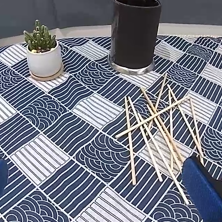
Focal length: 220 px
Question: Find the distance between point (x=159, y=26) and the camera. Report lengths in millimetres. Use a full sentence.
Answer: The distance from the camera to point (x=159, y=26) is 692 millimetres.

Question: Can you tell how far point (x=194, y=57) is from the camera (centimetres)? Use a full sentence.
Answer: Measured from the camera, point (x=194, y=57) is 56.7 centimetres away.

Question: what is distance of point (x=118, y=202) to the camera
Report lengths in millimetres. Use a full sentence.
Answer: Point (x=118, y=202) lies at roughly 294 millimetres from the camera.

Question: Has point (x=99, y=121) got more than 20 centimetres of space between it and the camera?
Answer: yep

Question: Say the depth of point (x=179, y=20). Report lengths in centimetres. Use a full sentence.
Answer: Point (x=179, y=20) appears at a camera distance of 68.6 centimetres.

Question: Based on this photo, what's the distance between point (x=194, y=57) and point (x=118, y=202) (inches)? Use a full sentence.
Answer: From point (x=194, y=57) to point (x=118, y=202) it is 17.8 inches.

